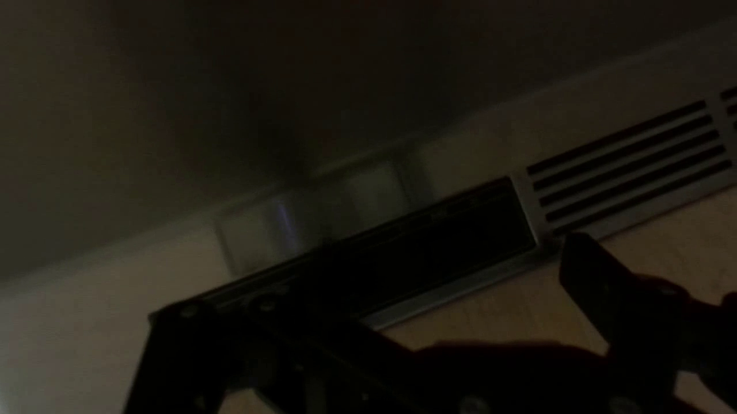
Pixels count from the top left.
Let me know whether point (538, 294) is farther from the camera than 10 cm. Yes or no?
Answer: Yes
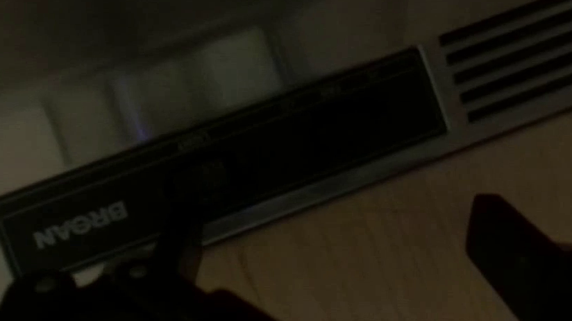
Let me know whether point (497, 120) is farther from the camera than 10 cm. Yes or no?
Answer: Yes
